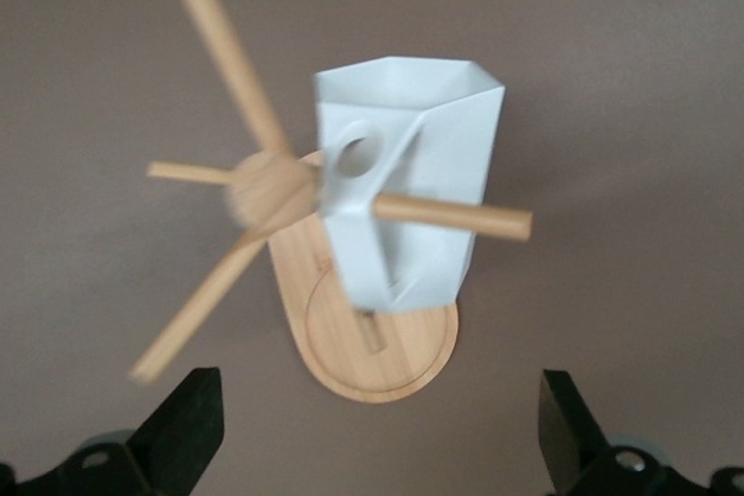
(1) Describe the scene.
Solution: A pale, angular mug hangs from a peg on a wooden stand with a rounded base. The stand is on a plain brownish-grey surface, and two black gripper fingers show at the bottom corners. Parts of the picture are slightly blurry.
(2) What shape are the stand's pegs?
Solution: They are straight, slim rods.
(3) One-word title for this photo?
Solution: Mug
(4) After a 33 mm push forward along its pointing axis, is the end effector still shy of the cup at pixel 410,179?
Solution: Yes.
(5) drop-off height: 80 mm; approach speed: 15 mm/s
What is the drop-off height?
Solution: The drop-off height is 80 mm.
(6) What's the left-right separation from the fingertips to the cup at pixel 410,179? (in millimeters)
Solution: 9 right
